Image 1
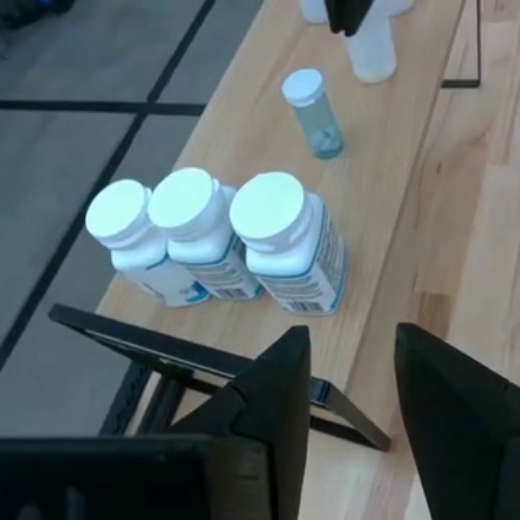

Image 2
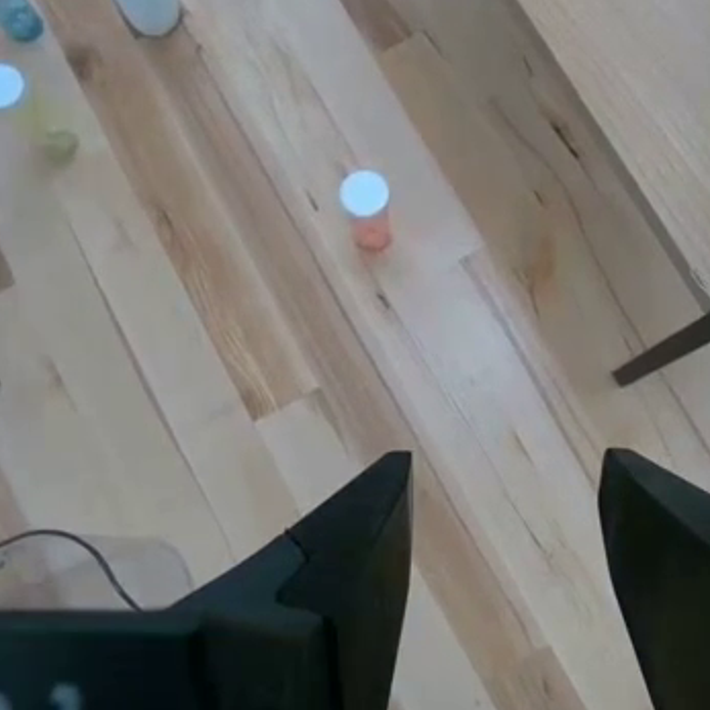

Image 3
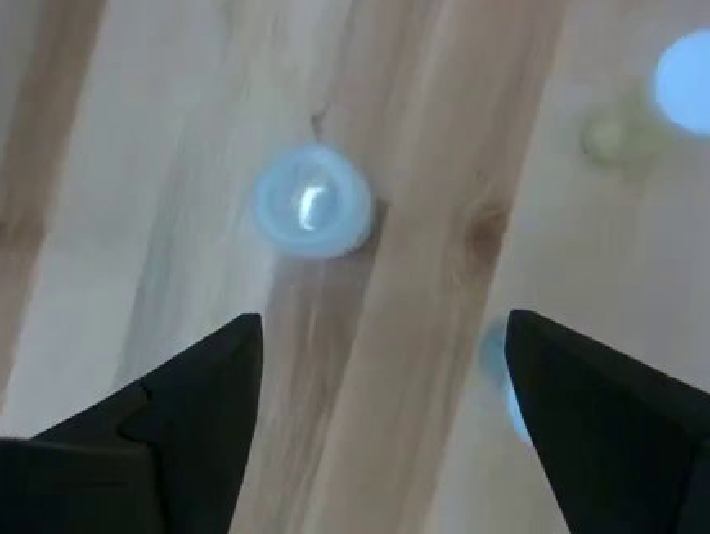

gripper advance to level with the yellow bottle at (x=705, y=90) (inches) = 1.5
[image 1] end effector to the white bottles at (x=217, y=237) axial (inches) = 5.7
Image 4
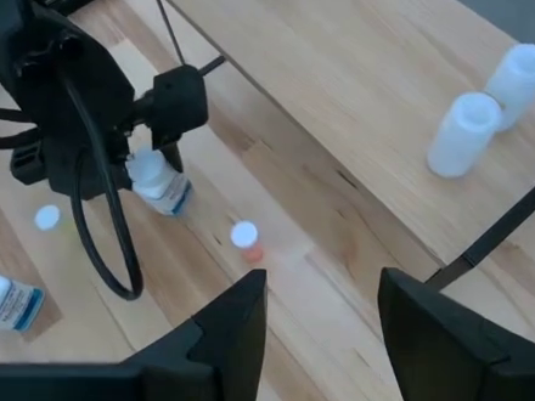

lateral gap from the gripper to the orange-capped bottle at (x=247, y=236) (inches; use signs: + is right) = -1.9
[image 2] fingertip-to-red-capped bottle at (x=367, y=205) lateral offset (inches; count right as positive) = -2.0
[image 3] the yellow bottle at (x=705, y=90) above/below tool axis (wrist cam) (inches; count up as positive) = +1.8
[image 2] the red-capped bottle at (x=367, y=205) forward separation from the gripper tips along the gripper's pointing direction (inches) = 10.4
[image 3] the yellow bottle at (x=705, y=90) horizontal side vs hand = right
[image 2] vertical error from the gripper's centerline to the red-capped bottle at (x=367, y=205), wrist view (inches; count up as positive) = +0.4
